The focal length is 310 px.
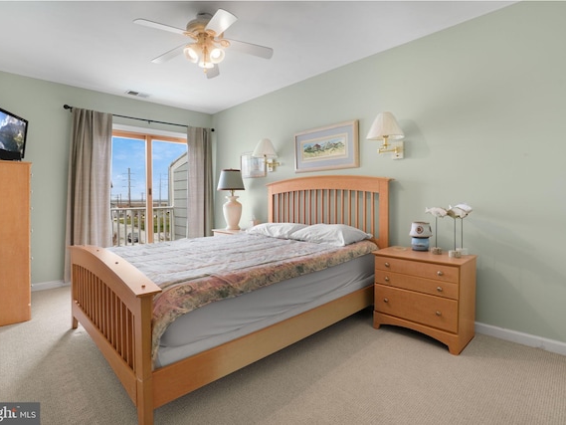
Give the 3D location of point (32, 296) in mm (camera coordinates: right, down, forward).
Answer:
(-2946, 984, 3658)

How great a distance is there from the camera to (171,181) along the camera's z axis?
214 inches

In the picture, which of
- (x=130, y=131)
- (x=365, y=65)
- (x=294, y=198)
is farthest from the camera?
(x=130, y=131)

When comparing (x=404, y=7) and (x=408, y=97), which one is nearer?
(x=404, y=7)

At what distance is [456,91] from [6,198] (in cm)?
415

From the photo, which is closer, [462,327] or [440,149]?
[462,327]

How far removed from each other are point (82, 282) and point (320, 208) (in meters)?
2.48

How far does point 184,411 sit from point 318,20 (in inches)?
118

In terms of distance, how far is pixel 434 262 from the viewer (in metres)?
2.26

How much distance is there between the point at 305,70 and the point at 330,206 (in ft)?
5.42

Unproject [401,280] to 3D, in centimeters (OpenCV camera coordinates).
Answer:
(97, 55, 248)

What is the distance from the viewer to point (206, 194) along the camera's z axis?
5351 mm

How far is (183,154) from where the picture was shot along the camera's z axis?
17.8ft

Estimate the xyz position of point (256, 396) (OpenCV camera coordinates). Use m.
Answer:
(-0.15, 1.07, 1.78)

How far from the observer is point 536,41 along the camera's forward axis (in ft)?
7.37

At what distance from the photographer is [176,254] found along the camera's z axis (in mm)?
2543

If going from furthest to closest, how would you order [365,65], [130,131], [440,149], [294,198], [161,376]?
[130,131] → [294,198] → [365,65] → [440,149] → [161,376]

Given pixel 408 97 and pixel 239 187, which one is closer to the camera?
pixel 408 97

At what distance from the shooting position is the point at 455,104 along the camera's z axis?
265cm

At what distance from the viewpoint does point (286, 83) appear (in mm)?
4055

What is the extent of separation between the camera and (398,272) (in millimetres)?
2497

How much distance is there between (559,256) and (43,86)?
562 centimetres

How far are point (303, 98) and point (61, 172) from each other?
3.31 meters
